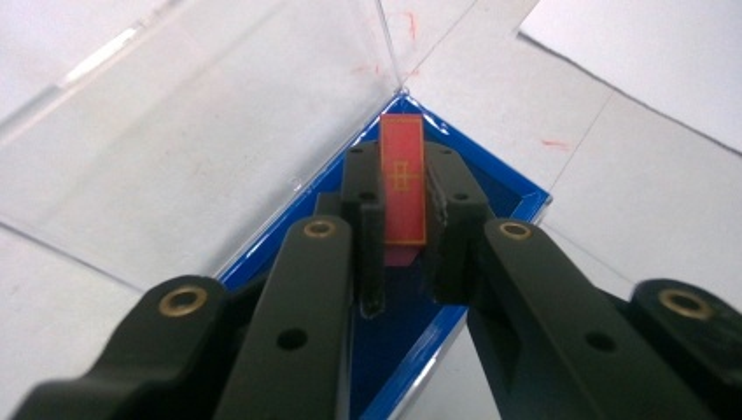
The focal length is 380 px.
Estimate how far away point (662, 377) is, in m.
0.048
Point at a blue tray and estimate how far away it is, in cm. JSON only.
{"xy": [398, 349], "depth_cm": 14.3}
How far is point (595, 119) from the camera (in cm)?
19.4
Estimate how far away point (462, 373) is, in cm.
15.4
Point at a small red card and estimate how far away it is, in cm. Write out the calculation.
Pixel: (403, 179)
Opposite edges: (400, 114), (404, 264)
Span in the image = √((404 − 400)² + (264 − 114)²) = 150 px
Actual span ≈ 4.3 cm
Depth = focal length × actual span ÷ span in the image = 380 × 4.3 ÷ 150 = 10.9 cm
